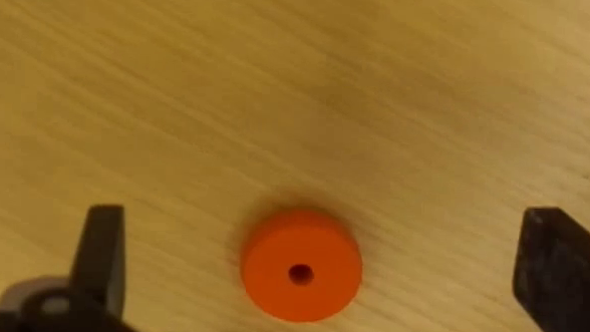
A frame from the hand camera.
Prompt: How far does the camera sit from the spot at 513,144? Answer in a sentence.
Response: The spot at 513,144 appears at a camera distance of 8.9 inches.

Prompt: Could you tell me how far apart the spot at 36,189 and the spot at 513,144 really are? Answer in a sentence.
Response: The distance from the spot at 36,189 to the spot at 513,144 is 5.7 inches.

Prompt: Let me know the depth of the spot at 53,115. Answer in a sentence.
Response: The distance from the camera to the spot at 53,115 comes out to 8.3 inches.

